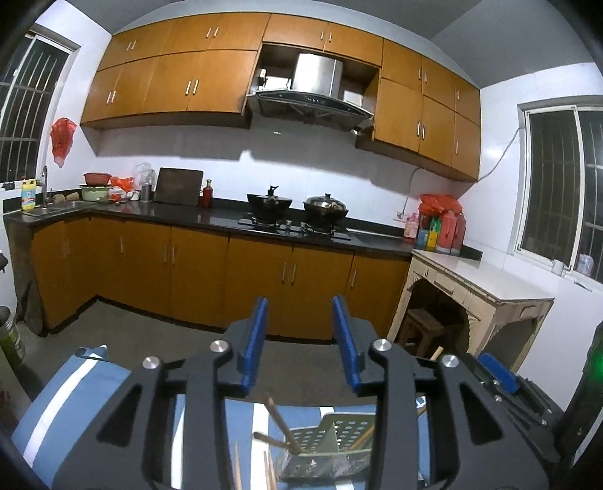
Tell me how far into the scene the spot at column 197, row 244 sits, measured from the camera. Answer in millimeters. Roughly 1309mm.
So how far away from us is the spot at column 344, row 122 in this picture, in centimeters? I'd estimate 159cm.
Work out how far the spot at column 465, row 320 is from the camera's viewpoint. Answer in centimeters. 119cm, roughly.
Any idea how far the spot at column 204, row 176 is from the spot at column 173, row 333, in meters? The distance is about 1.26m.
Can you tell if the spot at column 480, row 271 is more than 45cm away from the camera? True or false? true
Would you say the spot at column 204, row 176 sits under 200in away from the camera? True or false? true
